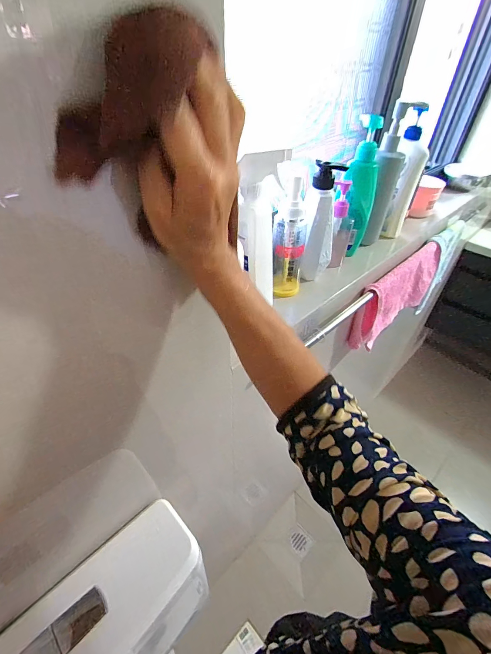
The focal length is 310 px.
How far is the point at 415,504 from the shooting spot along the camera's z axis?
8.67 inches

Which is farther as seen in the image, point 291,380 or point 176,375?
point 176,375

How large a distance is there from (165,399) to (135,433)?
185 mm

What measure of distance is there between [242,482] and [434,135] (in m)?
1.439

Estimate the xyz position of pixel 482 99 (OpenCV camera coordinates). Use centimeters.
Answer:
(71.2, -68.5, 94.1)

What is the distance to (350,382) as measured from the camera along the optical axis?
5.975 feet

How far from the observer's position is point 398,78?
2.008ft

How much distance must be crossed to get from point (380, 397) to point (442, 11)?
5.223 feet

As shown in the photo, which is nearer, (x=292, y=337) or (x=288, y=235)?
(x=292, y=337)

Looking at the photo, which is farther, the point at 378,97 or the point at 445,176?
the point at 445,176

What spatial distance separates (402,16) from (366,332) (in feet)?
1.933

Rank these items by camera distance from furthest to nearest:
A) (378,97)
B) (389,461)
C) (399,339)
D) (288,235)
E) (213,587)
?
1. (399,339)
2. (213,587)
3. (378,97)
4. (288,235)
5. (389,461)

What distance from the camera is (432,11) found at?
1030 millimetres

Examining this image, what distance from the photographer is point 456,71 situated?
927 millimetres

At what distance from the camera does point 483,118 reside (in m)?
0.943

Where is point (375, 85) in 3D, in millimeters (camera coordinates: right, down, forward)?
(261, -487, 629)

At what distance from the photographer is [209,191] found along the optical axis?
0.195 meters

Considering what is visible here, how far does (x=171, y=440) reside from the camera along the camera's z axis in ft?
4.351

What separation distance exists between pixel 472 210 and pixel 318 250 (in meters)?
0.736

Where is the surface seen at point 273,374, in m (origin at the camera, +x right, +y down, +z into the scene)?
(0.027, 0.045, 0.297)

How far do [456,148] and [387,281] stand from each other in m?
0.708

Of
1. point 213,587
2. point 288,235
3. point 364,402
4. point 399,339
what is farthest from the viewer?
point 364,402

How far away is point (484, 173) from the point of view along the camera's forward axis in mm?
958
